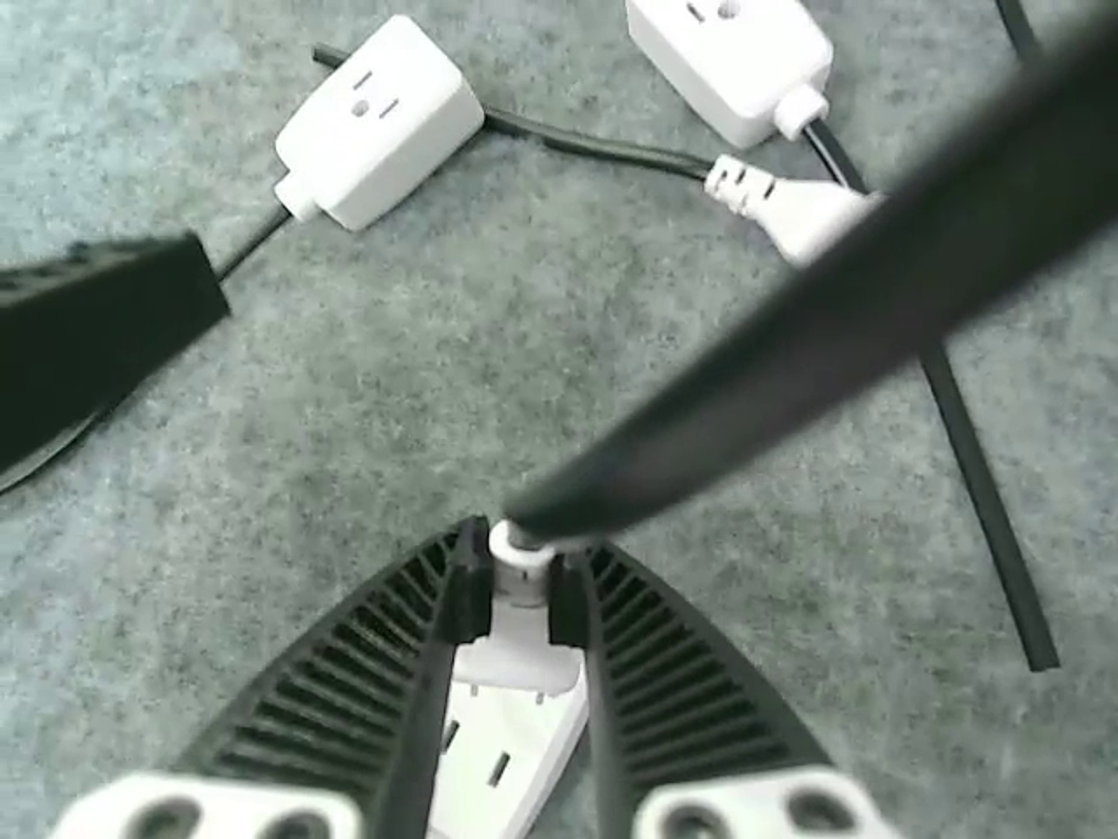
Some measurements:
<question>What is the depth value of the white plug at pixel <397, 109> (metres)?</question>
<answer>0.198 metres</answer>
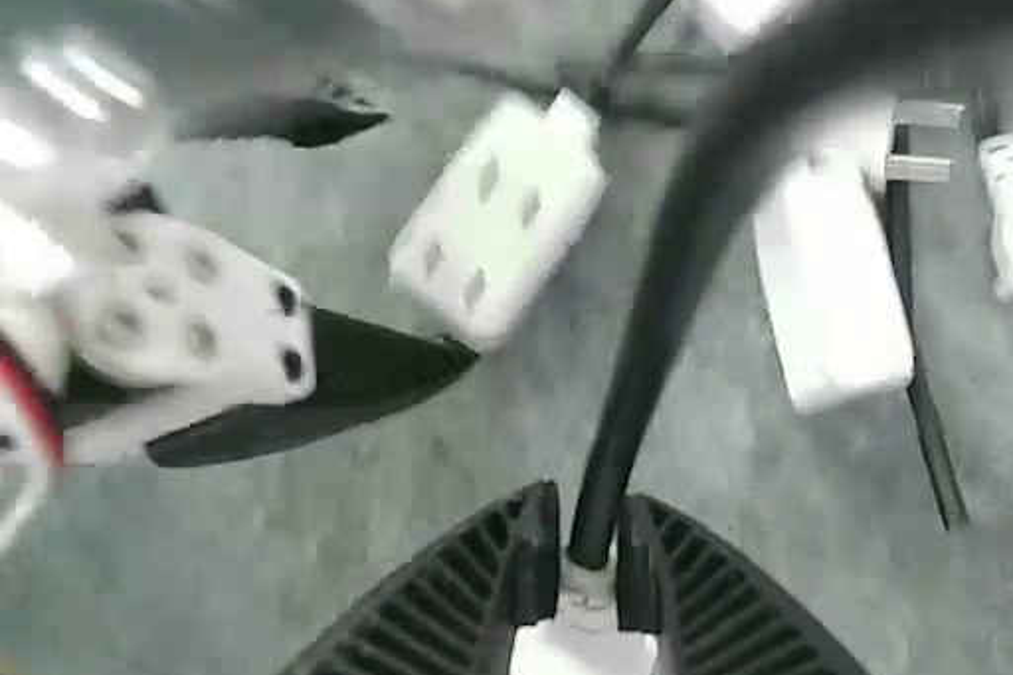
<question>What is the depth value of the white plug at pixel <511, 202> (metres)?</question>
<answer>0.213 metres</answer>
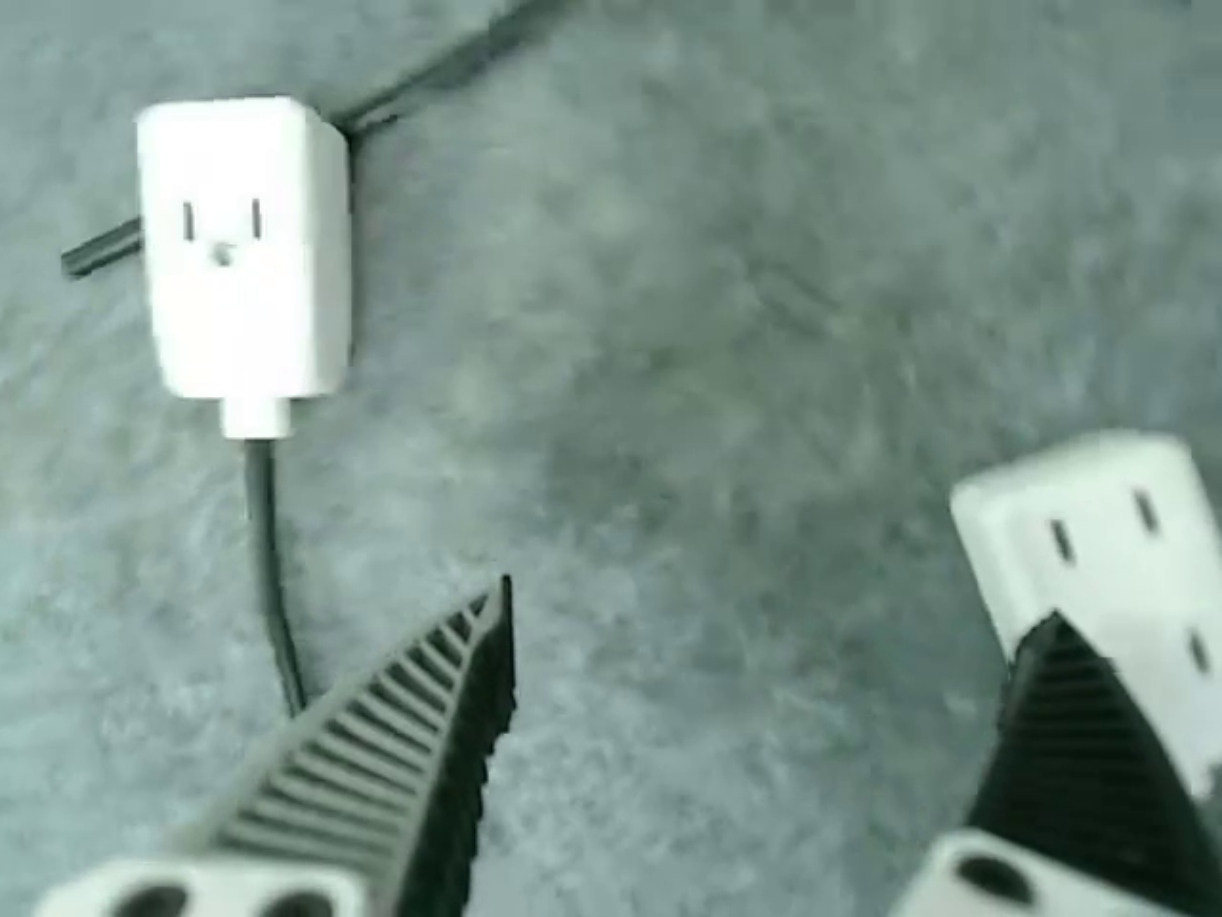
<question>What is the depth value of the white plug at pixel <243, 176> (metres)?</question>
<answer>0.119 metres</answer>
